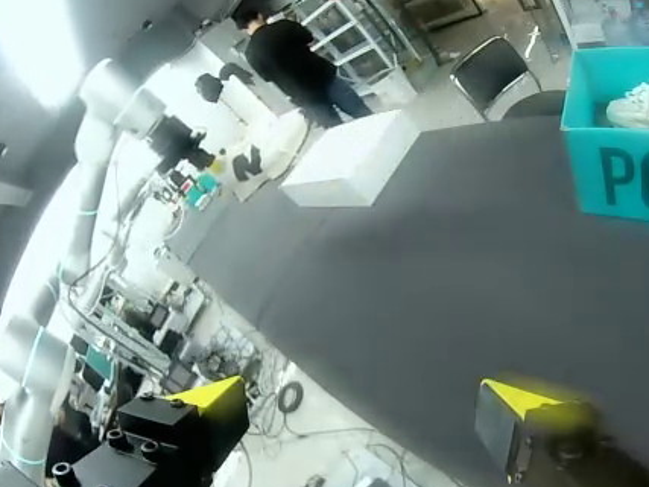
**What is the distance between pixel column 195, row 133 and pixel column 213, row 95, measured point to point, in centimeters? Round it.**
Estimated: 438 cm.

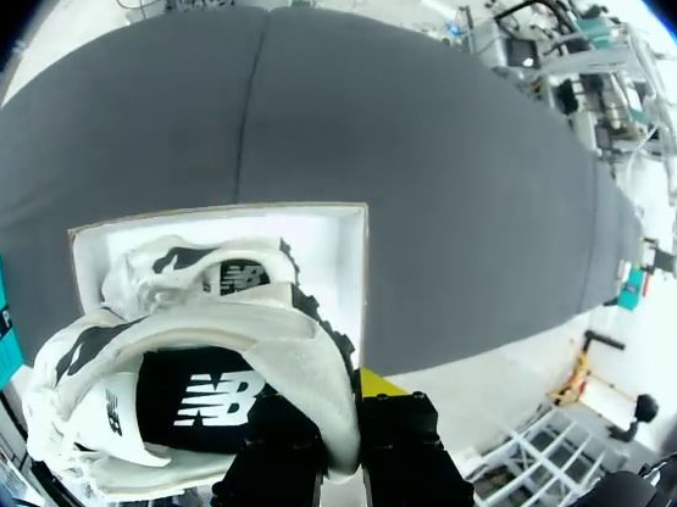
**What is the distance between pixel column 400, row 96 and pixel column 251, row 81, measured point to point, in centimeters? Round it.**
Estimated: 24 cm.

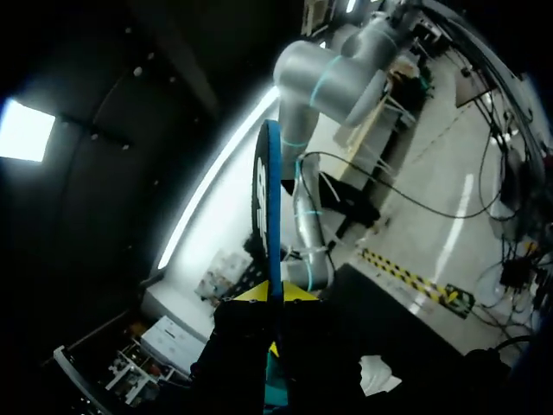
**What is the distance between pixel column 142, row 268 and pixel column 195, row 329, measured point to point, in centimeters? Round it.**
Estimated: 170 cm.

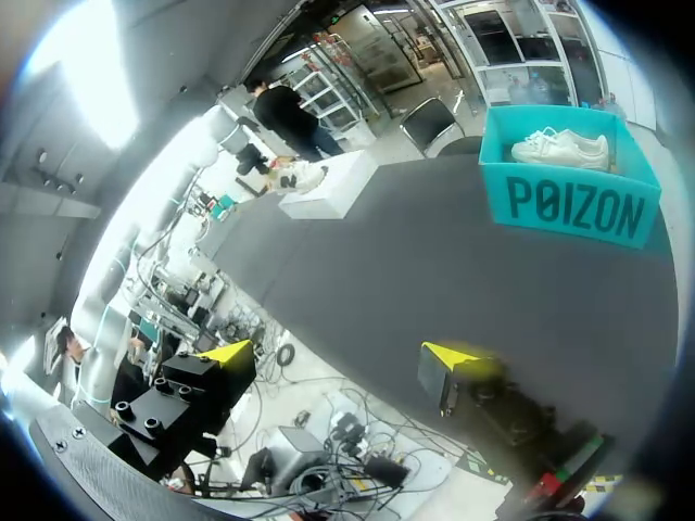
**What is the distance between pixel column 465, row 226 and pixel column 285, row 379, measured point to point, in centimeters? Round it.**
Estimated: 161 cm.

